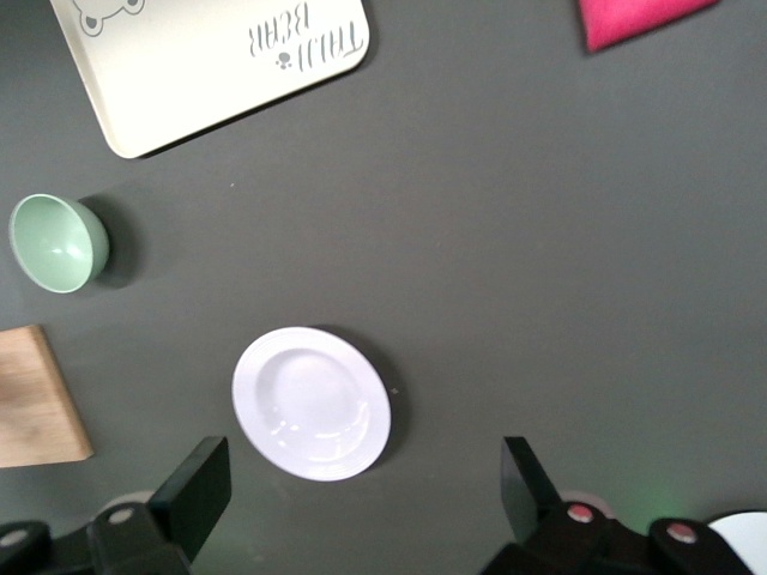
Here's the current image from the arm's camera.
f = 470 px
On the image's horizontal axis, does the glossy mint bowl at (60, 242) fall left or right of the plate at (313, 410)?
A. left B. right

A.

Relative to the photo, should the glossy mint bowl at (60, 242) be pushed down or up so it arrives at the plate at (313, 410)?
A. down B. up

A.

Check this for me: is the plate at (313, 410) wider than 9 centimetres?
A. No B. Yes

B.

